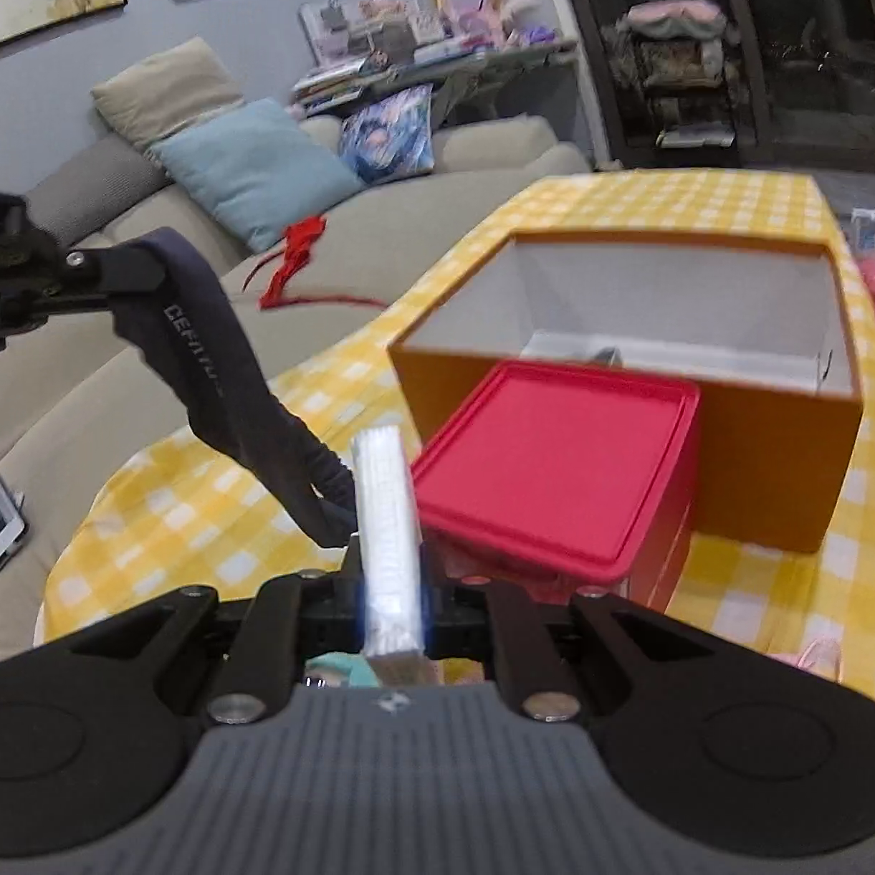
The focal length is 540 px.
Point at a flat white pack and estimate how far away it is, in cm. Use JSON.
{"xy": [386, 538], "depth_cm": 11.8}
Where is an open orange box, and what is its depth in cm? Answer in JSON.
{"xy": [755, 460], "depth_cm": 22.8}
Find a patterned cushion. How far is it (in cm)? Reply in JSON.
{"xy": [386, 134], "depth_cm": 134.0}
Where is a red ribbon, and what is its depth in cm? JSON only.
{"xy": [297, 251], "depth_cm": 97.1}
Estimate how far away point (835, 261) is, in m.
0.268
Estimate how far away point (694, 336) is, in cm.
41.3
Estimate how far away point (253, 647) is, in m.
0.075
